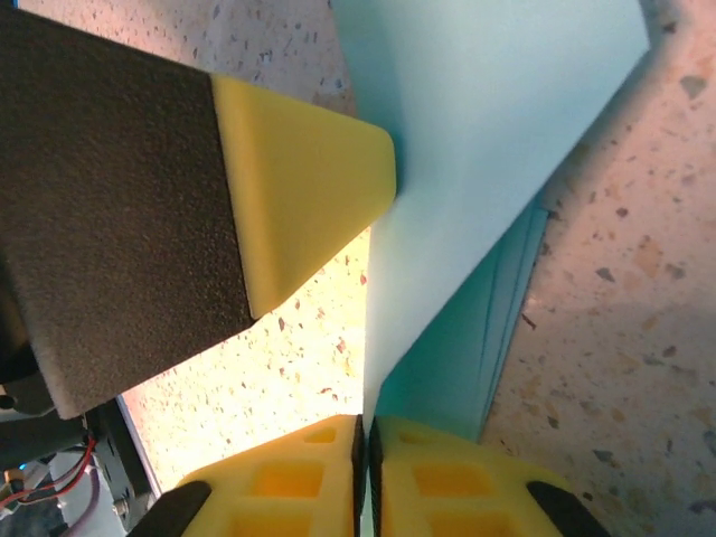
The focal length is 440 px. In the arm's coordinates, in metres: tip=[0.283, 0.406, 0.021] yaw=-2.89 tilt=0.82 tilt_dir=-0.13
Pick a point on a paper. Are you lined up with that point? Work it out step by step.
Paper: at (486, 90)
Spot straight below the gripper: (399, 417)
Gap right in the image: about 0.020 m
Gap up in the image: about 0.067 m
Image right, in the arm's axes = (cos(yaw), sin(yaw)) = (cos(-2.89), sin(-2.89)) = (-0.969, -0.249)
Image up, in the arm's axes = (-sin(yaw), cos(yaw)) = (0.249, -0.969)
Move = gap right * image right + gap up * image up = 0.020 * (-0.969, -0.249) + 0.067 * (0.249, -0.969) = (-0.003, -0.070) m
Target = tip + move = (0.283, 0.406) + (-0.003, -0.070) = (0.280, 0.336) m
Distance to move = sqrt((-0.003)^2 + (-0.070)^2) = 0.070 m
Lined up (within 0.02 m)? 0.070 >= 0.02, so no
